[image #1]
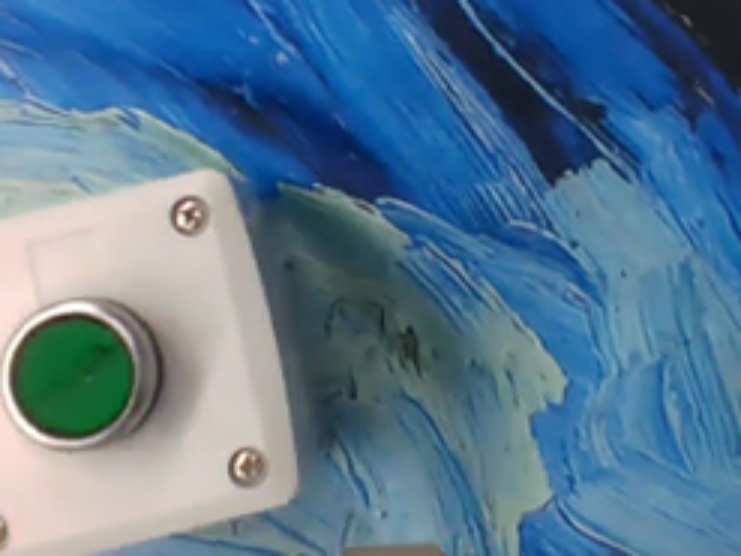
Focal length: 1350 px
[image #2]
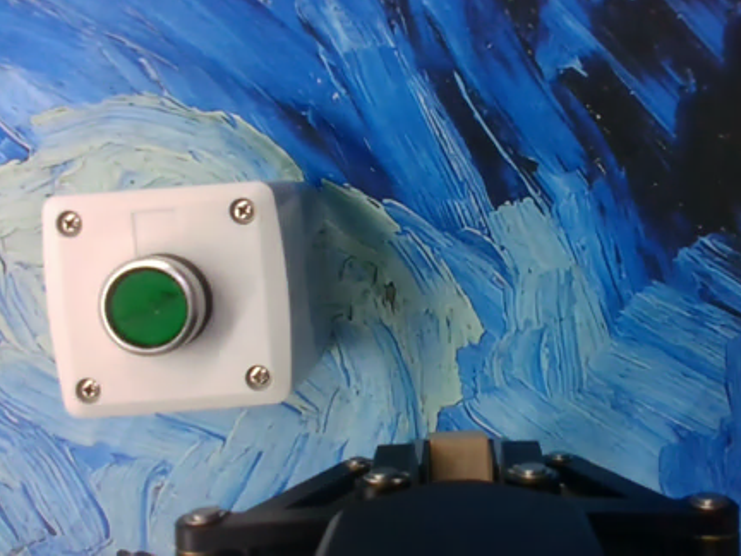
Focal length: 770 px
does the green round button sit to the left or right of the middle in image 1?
left
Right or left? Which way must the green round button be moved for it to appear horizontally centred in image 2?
right
